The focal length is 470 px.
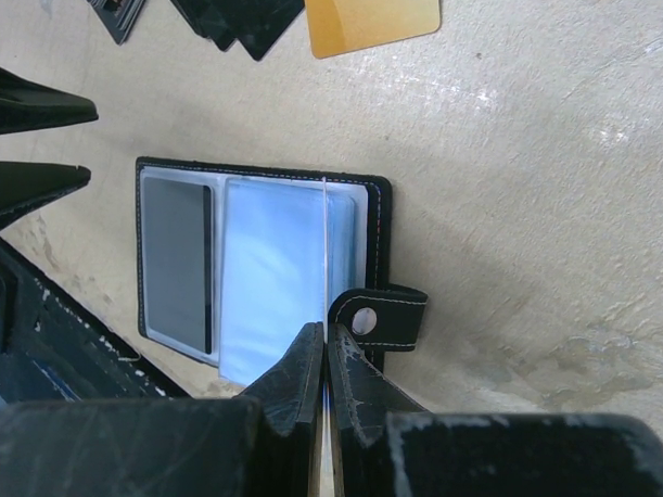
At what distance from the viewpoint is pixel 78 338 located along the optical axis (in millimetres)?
321

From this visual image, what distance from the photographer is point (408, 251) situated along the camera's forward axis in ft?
0.591

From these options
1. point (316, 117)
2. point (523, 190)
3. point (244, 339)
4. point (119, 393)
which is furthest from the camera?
point (119, 393)

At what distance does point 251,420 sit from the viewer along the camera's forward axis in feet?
0.109

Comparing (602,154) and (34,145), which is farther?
(34,145)

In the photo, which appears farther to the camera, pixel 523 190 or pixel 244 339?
pixel 244 339

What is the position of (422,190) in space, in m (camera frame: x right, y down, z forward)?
(0.033, -0.021, 0.174)

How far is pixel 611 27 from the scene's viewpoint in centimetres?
13.6

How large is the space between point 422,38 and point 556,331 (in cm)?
11.0

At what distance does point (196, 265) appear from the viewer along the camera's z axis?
23.3 centimetres

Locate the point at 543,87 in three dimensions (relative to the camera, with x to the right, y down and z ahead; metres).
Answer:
(0.066, -0.051, 0.148)

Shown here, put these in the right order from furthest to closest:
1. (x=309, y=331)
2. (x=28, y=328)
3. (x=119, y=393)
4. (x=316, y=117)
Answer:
(x=28, y=328), (x=119, y=393), (x=316, y=117), (x=309, y=331)

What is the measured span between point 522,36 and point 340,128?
7.3 cm

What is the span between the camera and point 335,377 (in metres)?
0.095

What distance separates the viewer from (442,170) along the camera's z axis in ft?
0.554

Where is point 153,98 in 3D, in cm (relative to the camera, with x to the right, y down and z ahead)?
(-9.4, -7.9, 24.9)

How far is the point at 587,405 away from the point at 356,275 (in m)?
0.089

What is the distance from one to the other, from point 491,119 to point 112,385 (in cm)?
27.8

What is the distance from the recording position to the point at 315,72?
192 mm

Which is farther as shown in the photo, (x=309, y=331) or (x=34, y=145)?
(x=34, y=145)

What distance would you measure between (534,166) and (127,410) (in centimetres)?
14.8

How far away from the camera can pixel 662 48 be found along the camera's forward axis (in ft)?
0.425

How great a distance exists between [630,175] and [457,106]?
0.191ft
